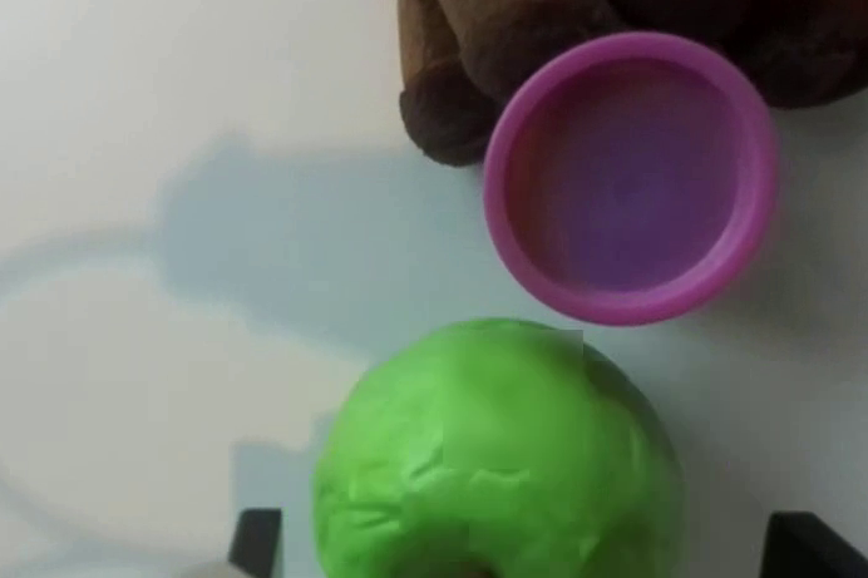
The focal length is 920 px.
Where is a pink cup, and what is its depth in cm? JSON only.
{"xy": [630, 176], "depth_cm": 16.1}
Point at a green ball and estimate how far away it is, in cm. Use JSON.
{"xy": [494, 499], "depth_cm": 15.1}
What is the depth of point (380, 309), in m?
0.236
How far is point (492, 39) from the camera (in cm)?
16.8
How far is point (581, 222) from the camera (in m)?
0.165
